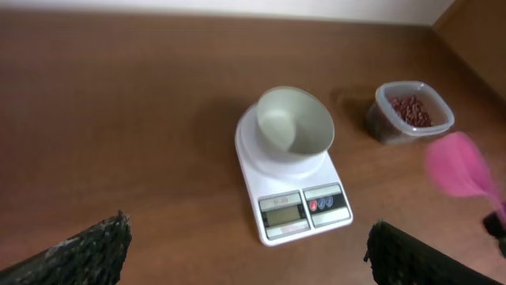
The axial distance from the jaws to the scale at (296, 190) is 24.1 cm.
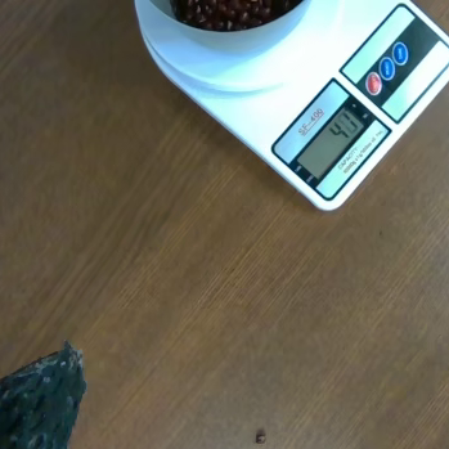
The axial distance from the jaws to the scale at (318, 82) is 23.4 cm.
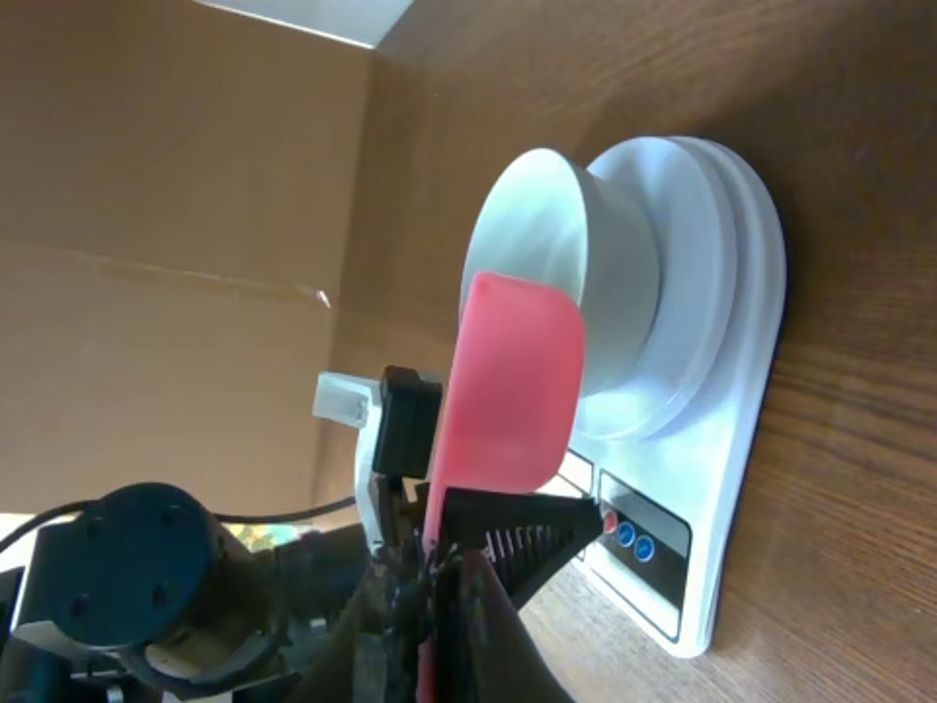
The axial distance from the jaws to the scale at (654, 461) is 16.4 cm.
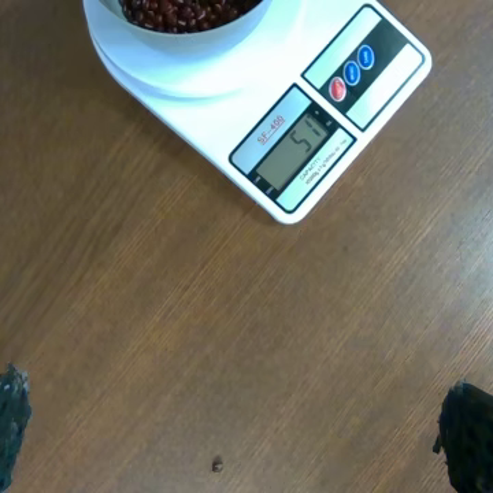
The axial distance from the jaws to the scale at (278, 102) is 23.0 cm.
